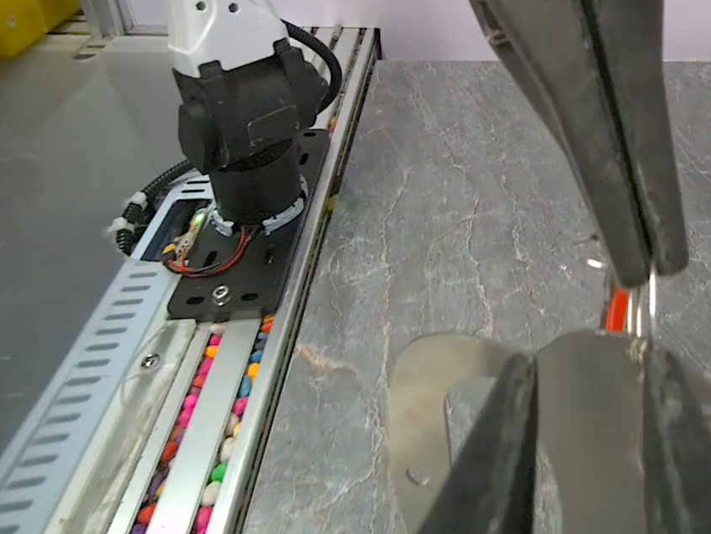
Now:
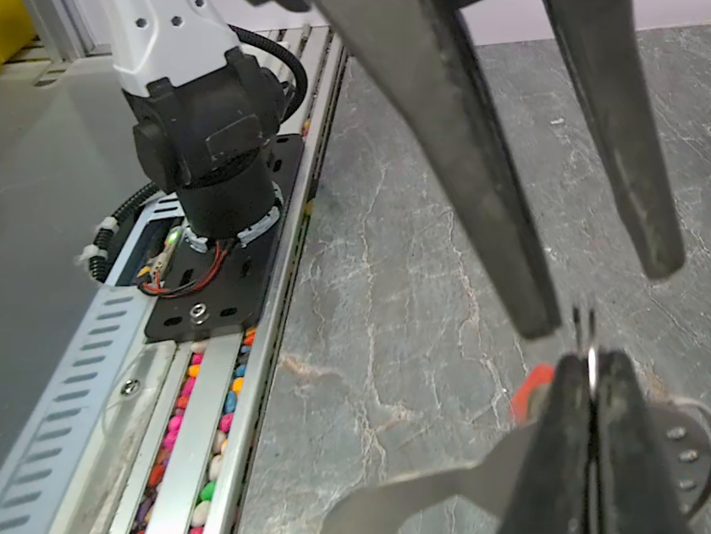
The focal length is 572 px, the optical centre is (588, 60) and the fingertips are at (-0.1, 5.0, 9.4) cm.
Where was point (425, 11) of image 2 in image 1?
[575, 5]
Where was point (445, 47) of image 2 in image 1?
[586, 38]
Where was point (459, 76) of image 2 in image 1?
[594, 63]
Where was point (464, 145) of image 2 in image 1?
[595, 120]
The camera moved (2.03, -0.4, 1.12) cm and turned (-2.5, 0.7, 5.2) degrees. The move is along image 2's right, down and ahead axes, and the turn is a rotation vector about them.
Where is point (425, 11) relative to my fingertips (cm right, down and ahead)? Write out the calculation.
In image 1: (575, 5)
Lens distortion: small
Corrected for the turn = (575, 5) rotated by (2.5, -0.7, -5.2) degrees = (562, -19)
Disparity in x = 562 - 425 = 137 px
Pixels from centre = 562 - 588 = -26 px
Depth = (focal length * move right - pixels from centre * move ahead) / disparity = (572 * 2.03 - (-26) * 1.12) / 137 = (1161.16 - (-29.12)) / 137 = 1190.28 / 137 = 8.7 cm
Right of the camera = (x - centre x) * depth / focal length = (425 - 588) * 8.7 / 572 = -2.5 cm
Down from the camera = (y - centre y) * depth / focal length = (11 - 60) * 8.7 / 572 = -0.7 cm
From the fingertips = (right, down, depth) - fingertips = (-2.5, -0.7, 8.7) - (-0.1, 5.0, 9.4) = (-2.4, -5.7, -0.7) cm
Between the fingers? no
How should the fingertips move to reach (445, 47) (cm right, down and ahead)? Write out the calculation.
In image 1: (586, 38)
Lens distortion: small
Corrected for the turn = (586, 38) rotated by (2.5, -0.7, -5.2) degrees = (576, 14)
Disparity in x = 576 - 445 = 131 px
Pixels from centre = 576 - 588 = -12 px
Depth = (focal length * move right - pixels from centre * move ahead) / disparity = (572 * 2.03 - (-12) * 1.12) / 131 = (1161.16 - (-13.44)) / 131 = 1174.6 / 131 = 9.0 cm
Right of the camera = (x - centre x) * depth / focal length = (445 - 588) * 9.0 / 572 = -2.2 cm
Down from the camera = (y - centre y) * depth / focal length = (47 - 60) * 9.0 / 572 = -0.2 cm
From the fingertips = (right, down, depth) - fingertips = (-2.2, -0.2, 9.0) - (-0.1, 5.0, 9.4) = (-2.1, -5.2, -0.4) cm
Between the fingers? no
